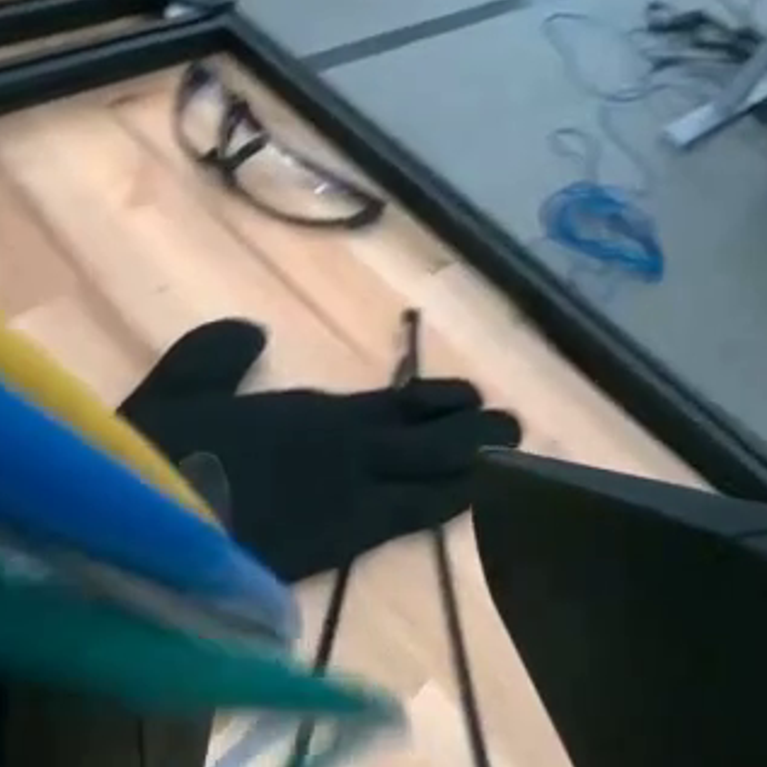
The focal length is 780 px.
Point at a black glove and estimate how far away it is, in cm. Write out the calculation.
Position in the image: (349, 463)
Edge pixels: (195, 329), (429, 524)
Size in pixels = √((429 - 195)² + (524 - 329)²) = 305 px
Actual size ≈ 13.0 cm
Distance = focal length × actual size / size in pixels = 780 × 13.0 / 305 = 33.2 cm
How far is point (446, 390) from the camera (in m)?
0.34
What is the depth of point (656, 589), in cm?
6.7
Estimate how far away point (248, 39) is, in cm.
48.8
